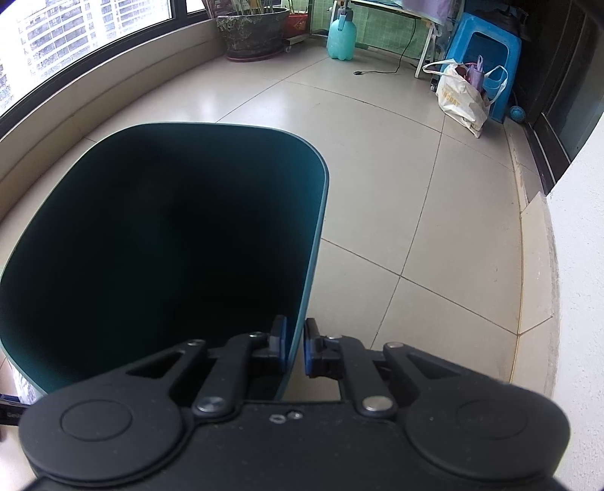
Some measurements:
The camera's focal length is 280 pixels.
Of the plant pot at (256, 34) and the point at (265, 351), the lower depth value goes to the point at (265, 351).
The estimated depth of the teal bottle at (341, 38) from the camera is 1.012 meters.
The z-distance from the camera to the white tote bag at (462, 98) is 0.784 meters.
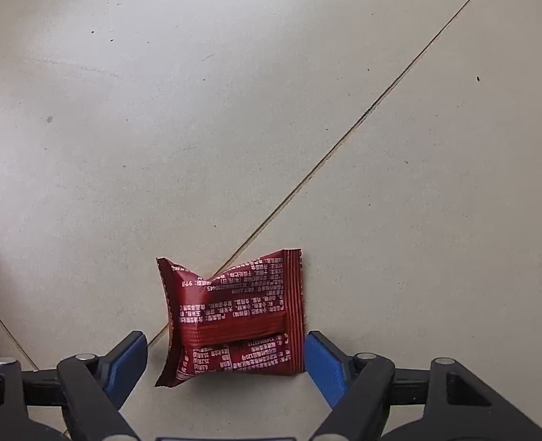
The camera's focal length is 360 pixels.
Of the point at (495, 118) and the dark red snack wrapper at (231, 317), the lower depth value goes to the dark red snack wrapper at (231, 317).
The estimated depth of the point at (278, 115) from the camera is 0.192 meters.
The z-distance from the camera to the floor at (180, 100) is 0.190 meters.
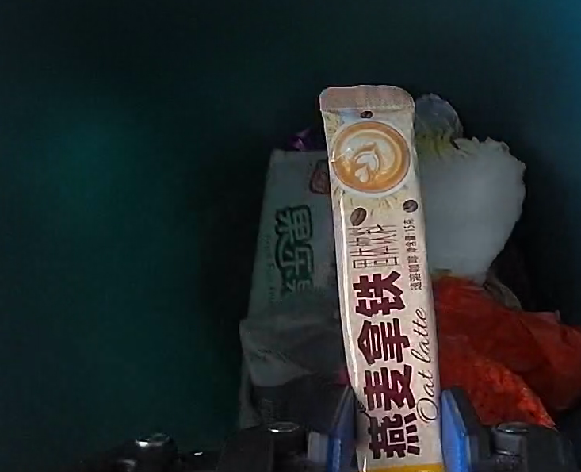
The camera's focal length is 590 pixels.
Of the long coffee stick packet at (384, 285) and the green-and-white wrapper at (292, 253), the lower depth value goes to the long coffee stick packet.
The estimated depth of the crumpled white tissue at (471, 205) from the camera is 0.296 meters.
The z-distance from the camera to the point at (294, 455) is 0.104 meters.
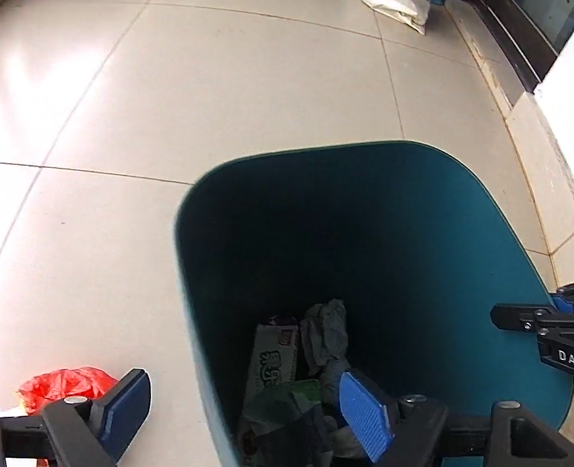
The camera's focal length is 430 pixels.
Of the teal bin at (452, 248) and the floor at (193, 81), the lower depth value goes to the teal bin.
The estimated depth of the point at (177, 143) from the camera is 0.671 meters.
The z-distance from the camera to the point at (113, 174) is 0.614 meters.
